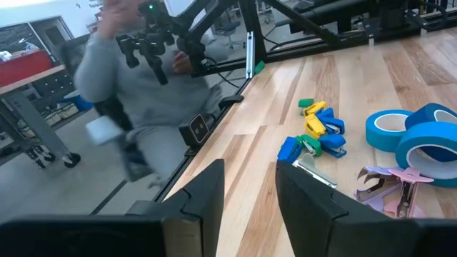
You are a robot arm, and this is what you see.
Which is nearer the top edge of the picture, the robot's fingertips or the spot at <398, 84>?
the spot at <398, 84>

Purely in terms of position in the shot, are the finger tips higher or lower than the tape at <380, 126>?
lower

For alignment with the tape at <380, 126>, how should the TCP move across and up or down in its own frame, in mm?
189 to the right; 47 down

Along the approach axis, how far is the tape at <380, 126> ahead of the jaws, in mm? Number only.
193

